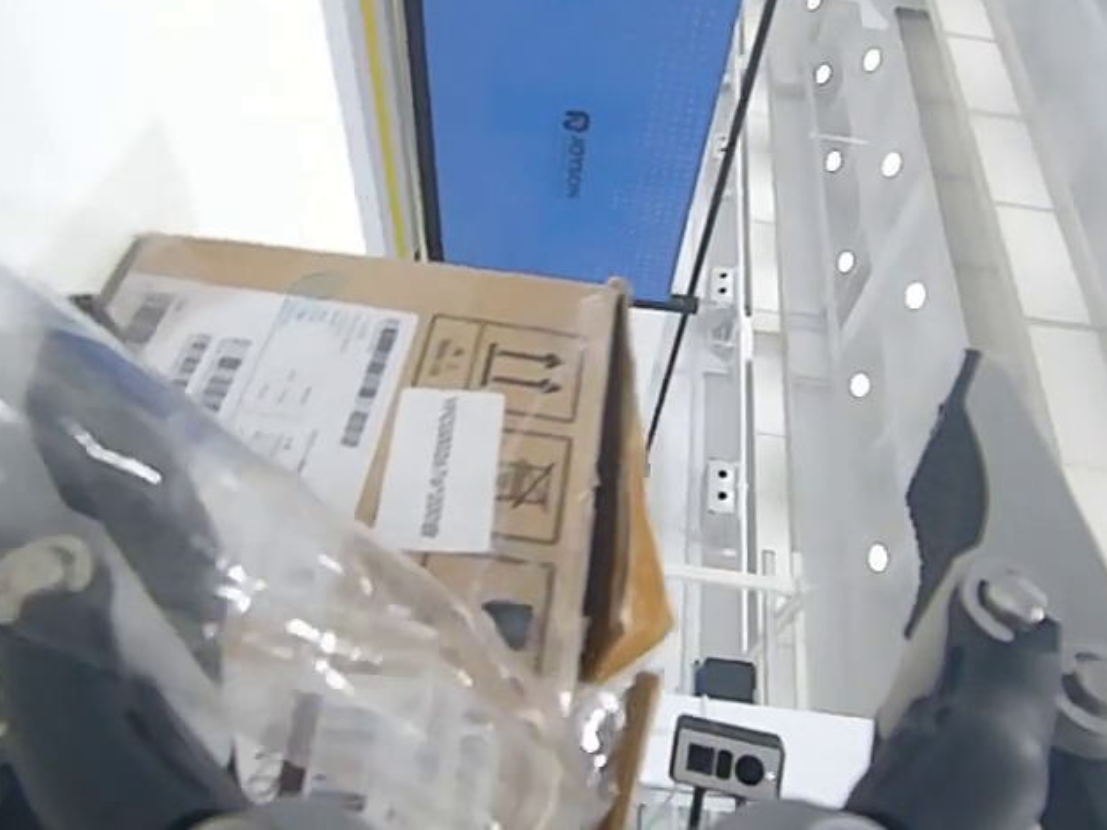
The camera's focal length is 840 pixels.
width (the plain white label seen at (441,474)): 3.1 centimeters
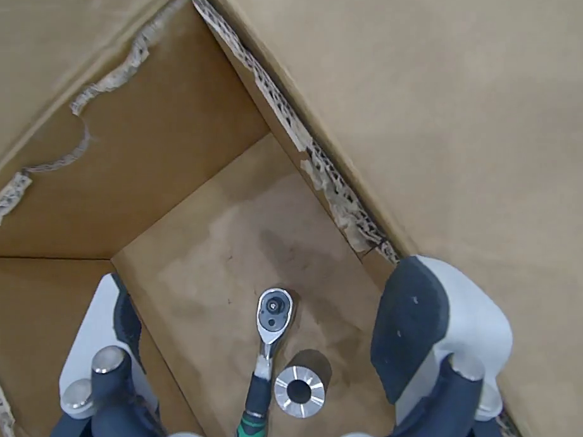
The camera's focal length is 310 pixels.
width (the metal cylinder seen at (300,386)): 5.4 centimeters
